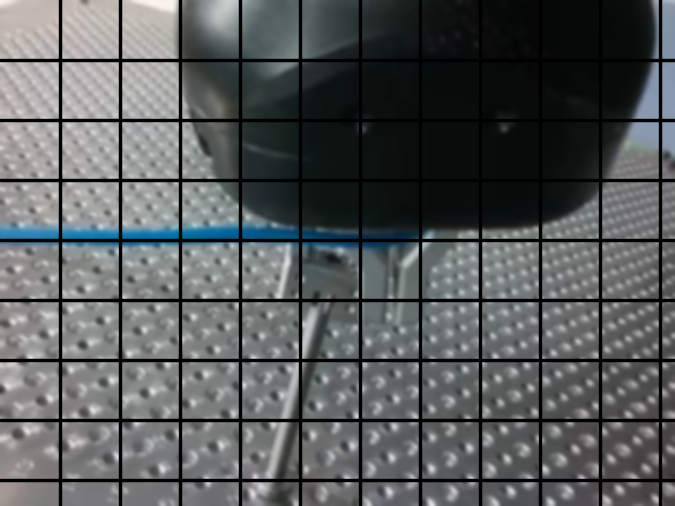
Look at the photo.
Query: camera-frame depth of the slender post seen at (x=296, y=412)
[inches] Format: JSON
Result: {"value_in": 10.1}
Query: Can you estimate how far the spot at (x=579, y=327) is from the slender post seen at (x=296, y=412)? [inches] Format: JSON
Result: {"value_in": 10.4}
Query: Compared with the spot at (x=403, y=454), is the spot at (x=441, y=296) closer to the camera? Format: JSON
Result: {"value": false}
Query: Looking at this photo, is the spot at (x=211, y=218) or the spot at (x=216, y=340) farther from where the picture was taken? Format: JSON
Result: {"value": "spot at (x=211, y=218)"}
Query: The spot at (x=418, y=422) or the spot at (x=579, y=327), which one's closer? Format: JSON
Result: {"value": "spot at (x=418, y=422)"}
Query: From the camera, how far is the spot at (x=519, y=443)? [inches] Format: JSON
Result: {"value_in": 13.4}
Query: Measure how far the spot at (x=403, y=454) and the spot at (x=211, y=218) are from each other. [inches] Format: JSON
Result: {"value_in": 8.7}
